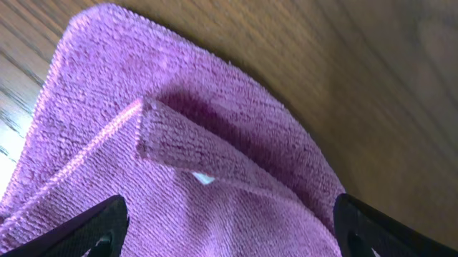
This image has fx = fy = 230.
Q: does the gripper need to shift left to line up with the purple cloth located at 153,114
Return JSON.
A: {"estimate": true}
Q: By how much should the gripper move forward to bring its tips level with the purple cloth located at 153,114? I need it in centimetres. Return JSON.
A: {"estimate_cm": 2.9}
